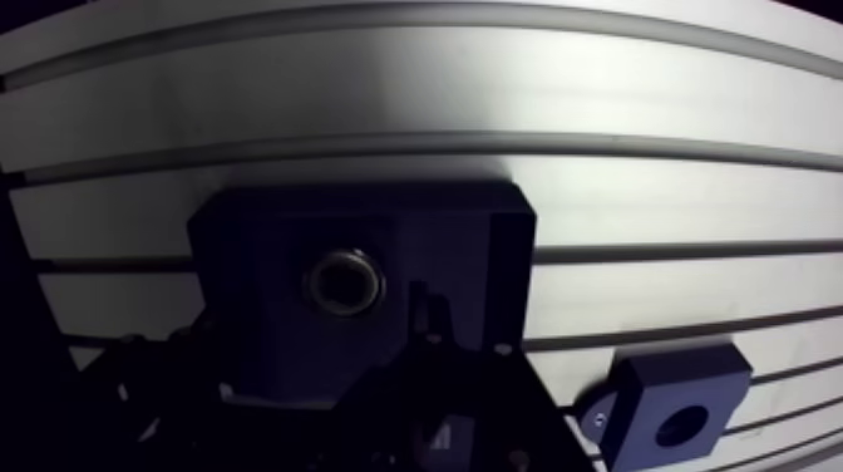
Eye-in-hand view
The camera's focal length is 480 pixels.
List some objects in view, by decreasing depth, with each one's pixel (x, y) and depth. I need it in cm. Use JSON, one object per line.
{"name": "blue block with hole", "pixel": [669, 408], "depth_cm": 21.9}
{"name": "metal ring", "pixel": [343, 283], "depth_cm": 19.4}
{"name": "dark blue plastic block", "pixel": [471, 242], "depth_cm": 19.3}

